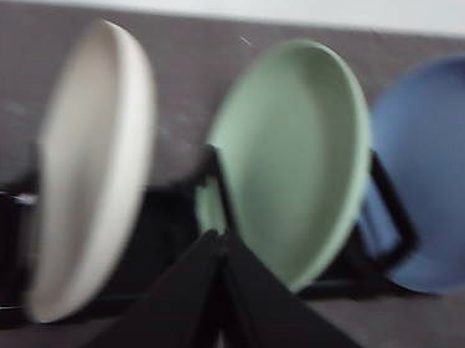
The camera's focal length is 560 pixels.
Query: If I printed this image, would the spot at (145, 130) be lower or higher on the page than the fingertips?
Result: higher
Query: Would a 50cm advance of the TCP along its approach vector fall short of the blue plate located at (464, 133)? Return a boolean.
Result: false
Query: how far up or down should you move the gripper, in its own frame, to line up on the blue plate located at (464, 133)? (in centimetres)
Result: 9.6cm down
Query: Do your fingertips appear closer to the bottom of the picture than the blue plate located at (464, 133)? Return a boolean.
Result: true
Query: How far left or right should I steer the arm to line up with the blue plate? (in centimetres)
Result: 20.9cm right
